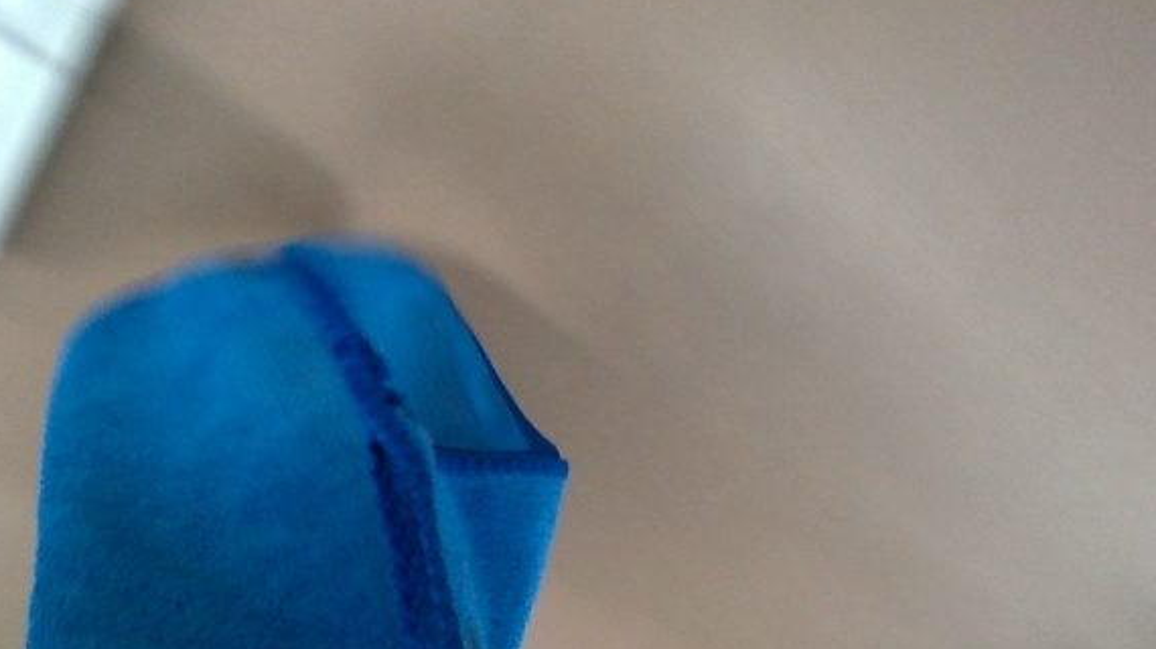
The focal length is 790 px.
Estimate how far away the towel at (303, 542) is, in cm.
27.9
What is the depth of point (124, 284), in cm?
37.7
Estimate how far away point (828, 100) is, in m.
0.361
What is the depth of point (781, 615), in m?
0.552
